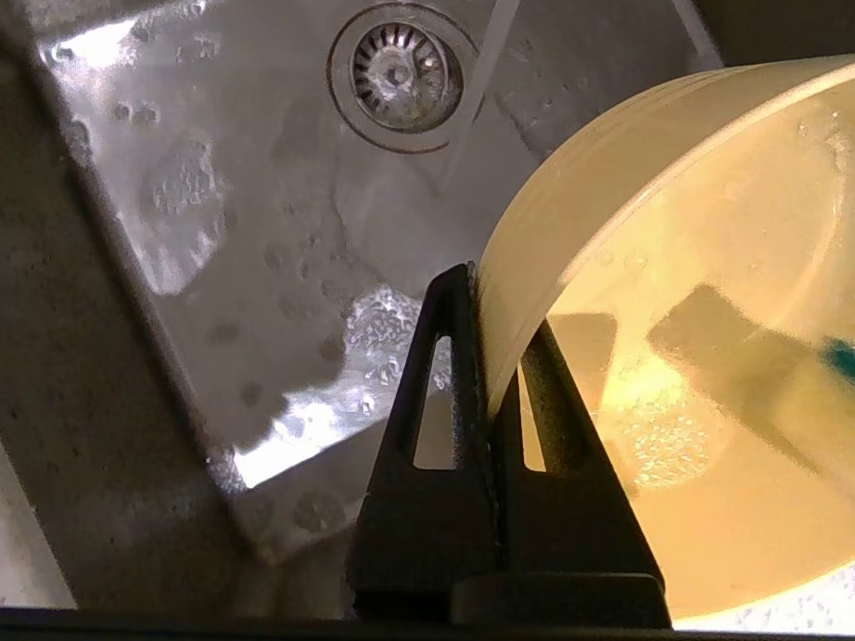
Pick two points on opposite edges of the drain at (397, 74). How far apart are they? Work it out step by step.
Physical size: about 10.0 cm
Endpoints: (330, 53), (460, 95)
Size in the image = sqrt((460 - 330)^2 + (95 - 53)^2) = 137 px
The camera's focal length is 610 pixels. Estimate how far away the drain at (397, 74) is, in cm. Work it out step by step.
Depth = focal length * physical size / size in the image = 610 * 10.0 / 137 = 44.5 cm
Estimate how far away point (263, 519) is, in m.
0.393
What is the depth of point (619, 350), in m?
0.168
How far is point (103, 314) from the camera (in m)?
0.343
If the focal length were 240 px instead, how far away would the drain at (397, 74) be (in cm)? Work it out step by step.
Depth = focal length * physical size / size in the image = 240 * 10.0 / 137 = 17.5 cm
